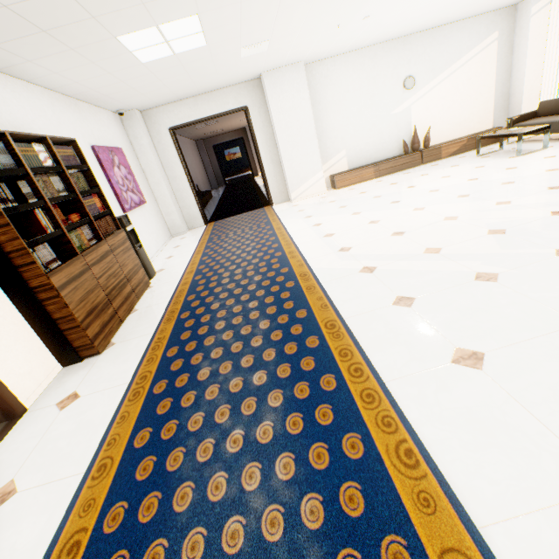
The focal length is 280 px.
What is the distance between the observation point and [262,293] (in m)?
3.23

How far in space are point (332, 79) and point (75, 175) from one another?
637cm

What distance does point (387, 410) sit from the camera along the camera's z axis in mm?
1556

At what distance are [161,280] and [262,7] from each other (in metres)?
3.98

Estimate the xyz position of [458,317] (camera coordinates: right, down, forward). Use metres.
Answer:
(1.33, 0.28, 2.08)

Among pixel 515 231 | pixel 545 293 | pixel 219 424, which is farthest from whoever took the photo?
pixel 515 231

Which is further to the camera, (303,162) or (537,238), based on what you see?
(303,162)

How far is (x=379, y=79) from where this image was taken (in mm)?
7098

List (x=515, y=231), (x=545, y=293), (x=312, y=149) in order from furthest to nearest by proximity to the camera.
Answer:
(x=312, y=149) → (x=515, y=231) → (x=545, y=293)

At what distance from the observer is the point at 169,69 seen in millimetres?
4617

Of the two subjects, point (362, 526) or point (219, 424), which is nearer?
point (362, 526)

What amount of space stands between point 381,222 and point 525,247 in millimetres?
1951

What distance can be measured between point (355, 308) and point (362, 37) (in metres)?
6.43

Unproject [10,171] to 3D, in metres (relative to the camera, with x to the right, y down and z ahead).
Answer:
(-2.42, -0.97, 2.51)

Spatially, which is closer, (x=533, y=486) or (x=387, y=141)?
(x=533, y=486)

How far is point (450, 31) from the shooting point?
688cm

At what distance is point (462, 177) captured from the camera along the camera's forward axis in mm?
5473

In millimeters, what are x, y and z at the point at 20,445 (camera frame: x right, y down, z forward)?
(-1904, 1223, 2055)

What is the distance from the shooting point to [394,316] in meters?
2.27

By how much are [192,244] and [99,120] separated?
2.87 m

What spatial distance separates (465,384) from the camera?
1.58m

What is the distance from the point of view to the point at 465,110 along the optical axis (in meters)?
7.64

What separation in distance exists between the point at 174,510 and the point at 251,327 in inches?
57.5
